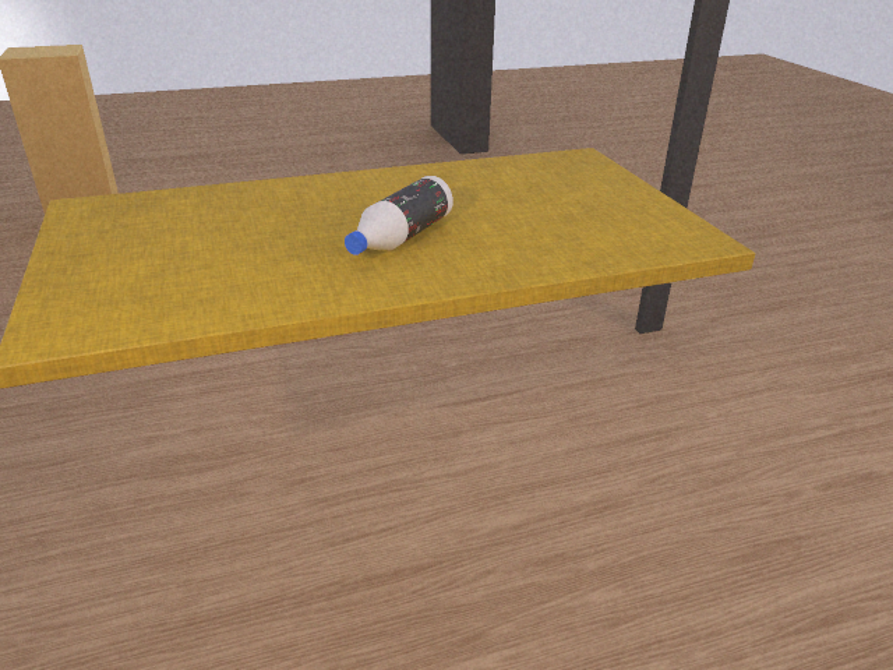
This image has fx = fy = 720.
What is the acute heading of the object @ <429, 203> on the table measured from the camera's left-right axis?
About 59 deg
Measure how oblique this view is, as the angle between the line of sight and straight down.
About 57 deg
